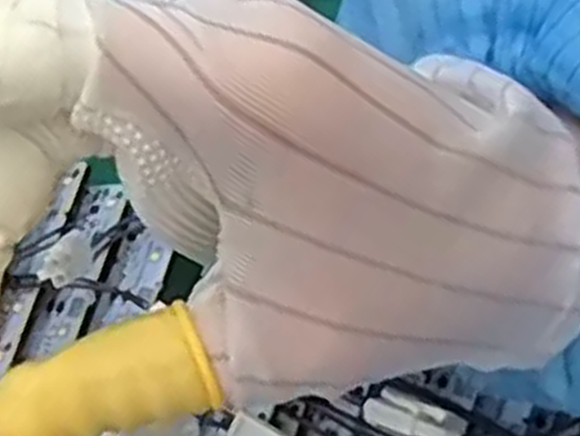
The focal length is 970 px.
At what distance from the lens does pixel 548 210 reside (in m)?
0.180

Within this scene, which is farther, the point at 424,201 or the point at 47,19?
the point at 424,201

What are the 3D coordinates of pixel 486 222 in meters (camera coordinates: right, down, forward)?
(0.033, 0.001, 0.167)

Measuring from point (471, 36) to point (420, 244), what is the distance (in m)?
0.073

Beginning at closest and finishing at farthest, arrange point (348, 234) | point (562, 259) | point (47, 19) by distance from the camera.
1. point (47, 19)
2. point (348, 234)
3. point (562, 259)

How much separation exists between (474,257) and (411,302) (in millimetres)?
14

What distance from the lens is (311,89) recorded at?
14.5 cm

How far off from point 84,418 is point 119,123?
0.052 meters

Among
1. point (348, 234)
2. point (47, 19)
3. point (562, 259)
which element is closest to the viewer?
point (47, 19)

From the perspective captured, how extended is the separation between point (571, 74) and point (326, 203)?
71 mm

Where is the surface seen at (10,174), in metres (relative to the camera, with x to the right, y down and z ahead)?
(-0.045, -0.007, 0.151)

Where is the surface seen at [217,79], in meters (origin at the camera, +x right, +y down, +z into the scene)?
(-0.011, -0.020, 0.140)

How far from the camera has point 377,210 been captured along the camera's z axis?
155 mm

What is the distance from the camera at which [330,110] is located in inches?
5.76

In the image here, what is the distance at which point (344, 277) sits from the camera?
0.158m

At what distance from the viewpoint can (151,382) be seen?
0.522ft

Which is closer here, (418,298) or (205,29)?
(205,29)

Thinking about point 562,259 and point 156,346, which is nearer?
point 156,346

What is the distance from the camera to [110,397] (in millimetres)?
159

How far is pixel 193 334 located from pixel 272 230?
2.3cm

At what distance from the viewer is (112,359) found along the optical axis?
15.9 cm

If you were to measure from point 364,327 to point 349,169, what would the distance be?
0.091ft

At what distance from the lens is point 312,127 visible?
0.478ft
